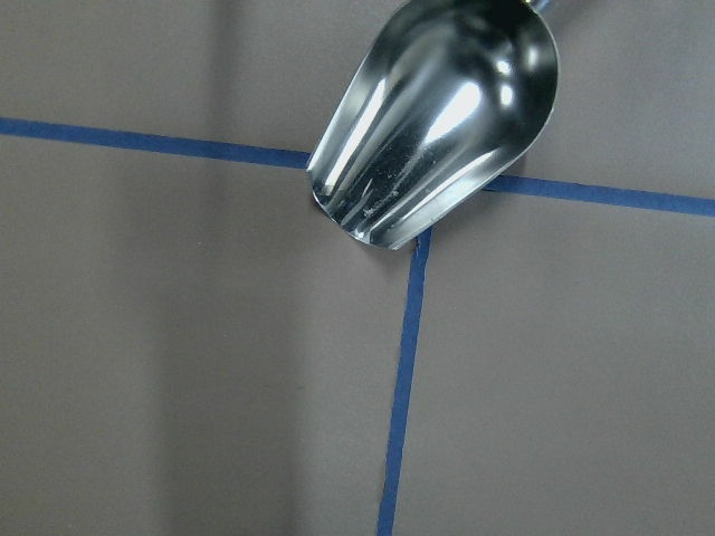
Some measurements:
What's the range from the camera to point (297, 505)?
About 32.6 cm.
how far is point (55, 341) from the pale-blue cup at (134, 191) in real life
Can't see any pale-blue cup.
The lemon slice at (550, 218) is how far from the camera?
Not in frame.
